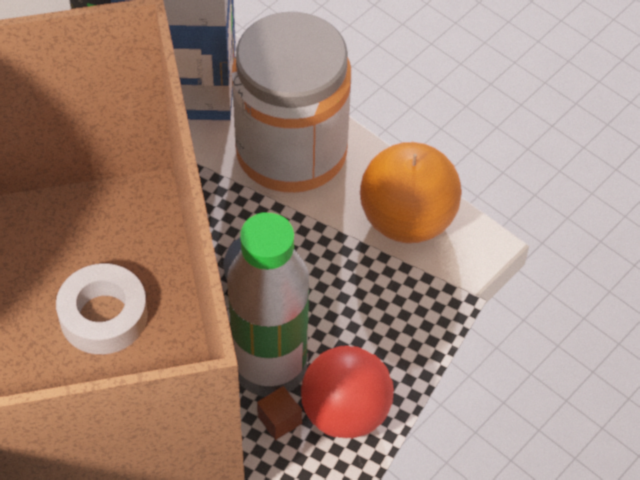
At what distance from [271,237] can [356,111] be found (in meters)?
1.40

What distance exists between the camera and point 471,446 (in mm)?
1915

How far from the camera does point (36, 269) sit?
992 millimetres

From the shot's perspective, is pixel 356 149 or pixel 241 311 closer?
pixel 241 311

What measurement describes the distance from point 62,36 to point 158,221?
0.530 feet

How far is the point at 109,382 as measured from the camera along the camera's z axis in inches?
29.83

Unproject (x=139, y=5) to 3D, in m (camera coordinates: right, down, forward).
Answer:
(-0.109, -0.142, 0.900)

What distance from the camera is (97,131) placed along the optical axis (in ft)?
3.25

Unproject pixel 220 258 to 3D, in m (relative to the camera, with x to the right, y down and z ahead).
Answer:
(-0.067, 0.012, 1.003)

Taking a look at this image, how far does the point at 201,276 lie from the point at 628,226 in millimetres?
1331

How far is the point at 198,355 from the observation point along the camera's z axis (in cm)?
95.8

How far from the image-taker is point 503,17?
2325 mm

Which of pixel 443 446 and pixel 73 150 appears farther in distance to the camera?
pixel 443 446

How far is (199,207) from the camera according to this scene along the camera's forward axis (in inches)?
32.24

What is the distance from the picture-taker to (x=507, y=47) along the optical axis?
2291 mm

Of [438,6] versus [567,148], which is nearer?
[567,148]

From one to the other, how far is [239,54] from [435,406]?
1059 mm

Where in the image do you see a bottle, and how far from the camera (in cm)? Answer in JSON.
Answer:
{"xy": [269, 306], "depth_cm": 85.6}
